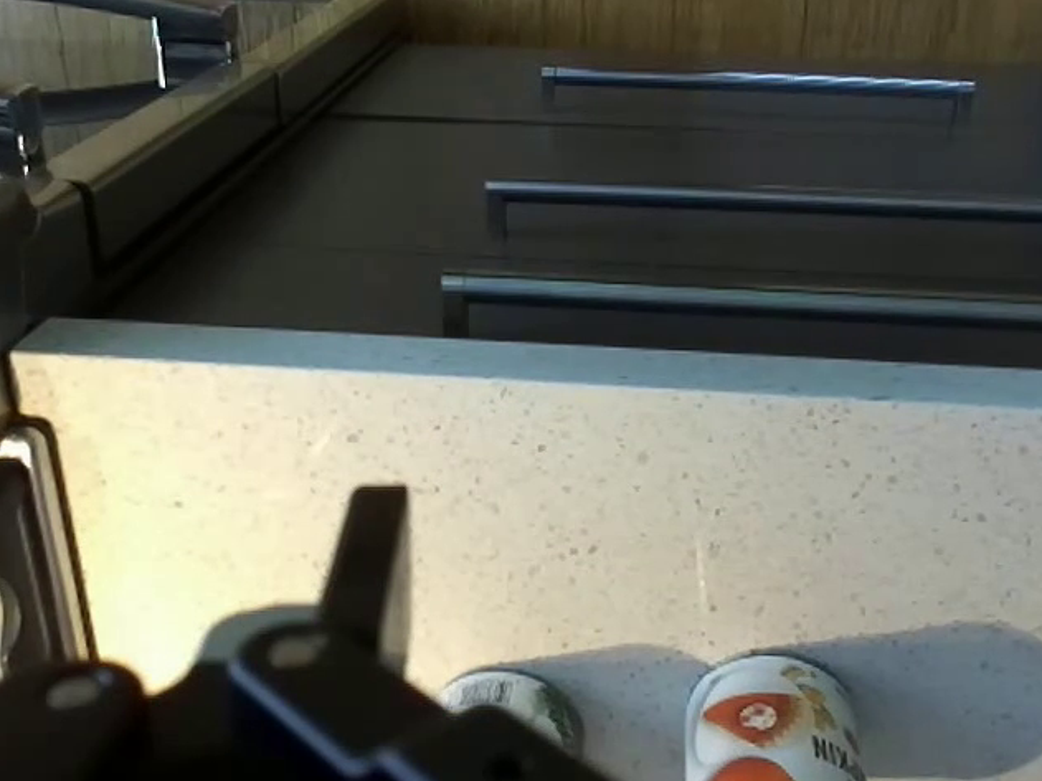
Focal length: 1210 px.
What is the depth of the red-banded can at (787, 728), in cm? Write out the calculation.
Real size ≈ 6.9 cm
Edge pixels: (686, 733), (856, 725)
Size in pixels = √((856 − 686)² + (733 − 725)²) = 170 px
Depth = focal length × real size ÷ size in pixels = 1210 × 6.9 ÷ 170 = 49.1 cm
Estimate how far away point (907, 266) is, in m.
0.61
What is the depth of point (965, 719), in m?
0.52
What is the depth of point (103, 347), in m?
0.51
